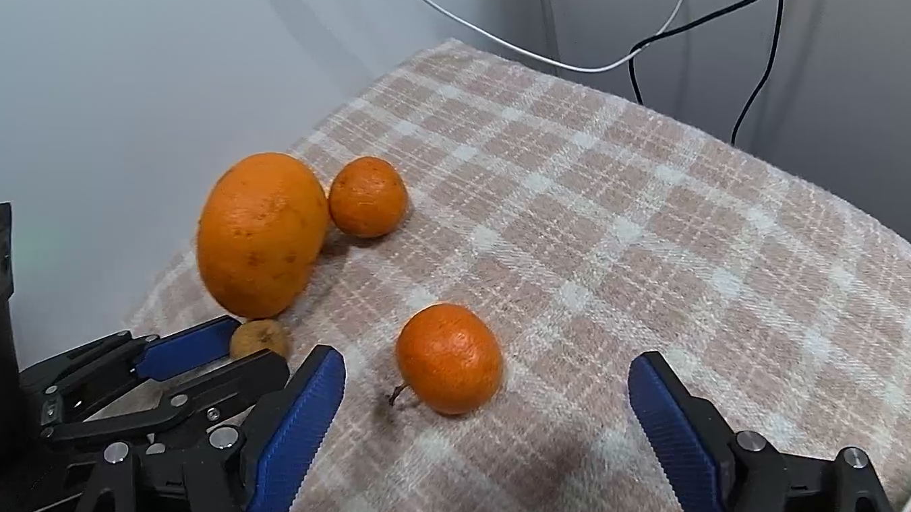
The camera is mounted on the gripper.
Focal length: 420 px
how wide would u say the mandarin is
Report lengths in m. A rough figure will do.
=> 0.04 m
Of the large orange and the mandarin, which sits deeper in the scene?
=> the large orange
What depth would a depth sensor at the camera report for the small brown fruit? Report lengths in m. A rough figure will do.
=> 0.16 m
